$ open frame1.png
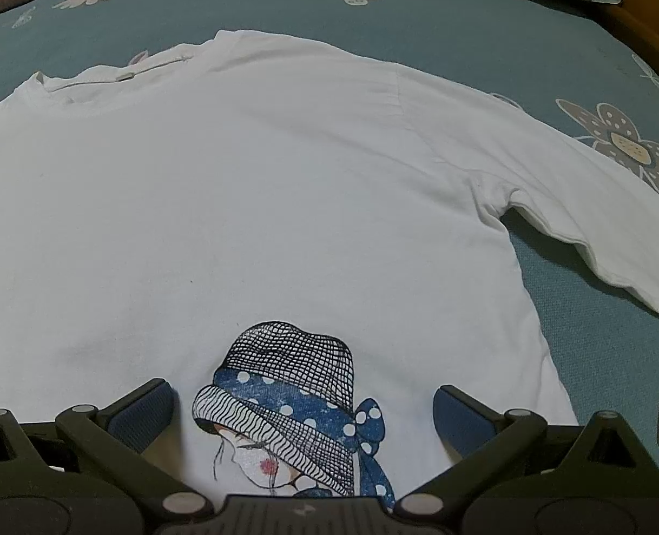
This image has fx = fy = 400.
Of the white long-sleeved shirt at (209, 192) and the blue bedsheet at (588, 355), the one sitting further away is the white long-sleeved shirt.
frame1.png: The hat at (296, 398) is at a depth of 0.142 m.
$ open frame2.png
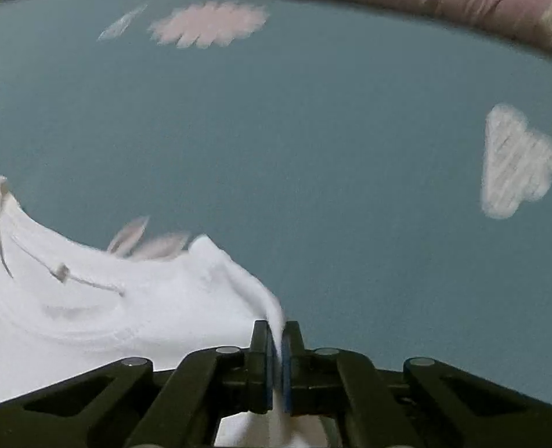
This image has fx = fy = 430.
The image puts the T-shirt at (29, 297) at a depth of 0.194 m.
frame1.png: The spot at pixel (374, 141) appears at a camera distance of 0.226 m.
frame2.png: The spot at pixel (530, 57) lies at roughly 0.421 m from the camera.
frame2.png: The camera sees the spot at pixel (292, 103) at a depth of 0.357 m.
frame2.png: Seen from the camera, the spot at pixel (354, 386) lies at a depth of 0.081 m.
